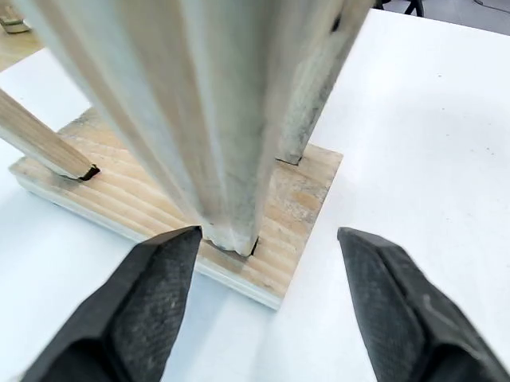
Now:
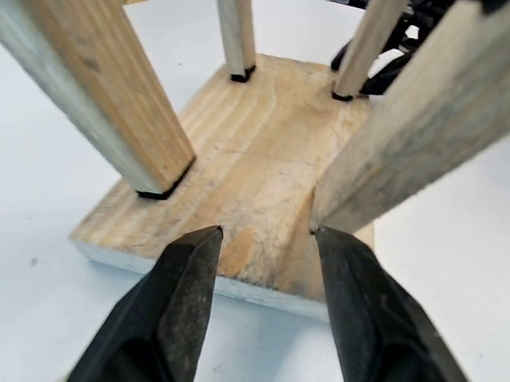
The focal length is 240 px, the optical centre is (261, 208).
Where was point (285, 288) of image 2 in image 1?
moved
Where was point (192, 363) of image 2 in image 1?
on the gripper
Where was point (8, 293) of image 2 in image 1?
out of view
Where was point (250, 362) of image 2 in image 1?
out of view
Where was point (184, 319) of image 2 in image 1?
on the gripper
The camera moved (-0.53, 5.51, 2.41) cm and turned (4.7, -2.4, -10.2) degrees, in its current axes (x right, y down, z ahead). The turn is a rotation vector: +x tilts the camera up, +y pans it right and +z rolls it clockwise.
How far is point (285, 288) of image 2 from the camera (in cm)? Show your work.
In image 1: it moved, so can't triangulate
Depth by eye ≈ 10.6 cm
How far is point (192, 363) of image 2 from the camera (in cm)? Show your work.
In image 1: it moves with the camera, so can't triangulate
Depth by eye ≈ 6.7 cm
